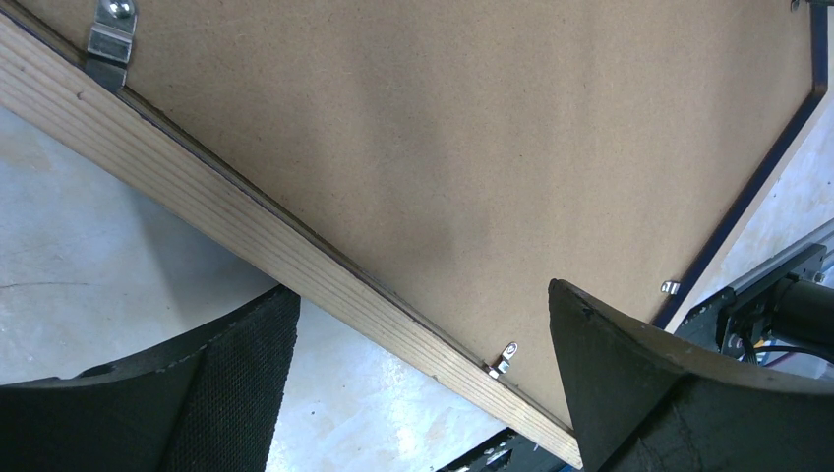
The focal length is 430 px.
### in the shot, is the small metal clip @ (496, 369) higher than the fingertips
No

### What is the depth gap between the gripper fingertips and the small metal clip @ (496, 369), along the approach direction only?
0.8 centimetres

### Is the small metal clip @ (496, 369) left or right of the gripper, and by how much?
Right by 3.8 centimetres

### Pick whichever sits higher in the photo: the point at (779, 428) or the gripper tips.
The gripper tips

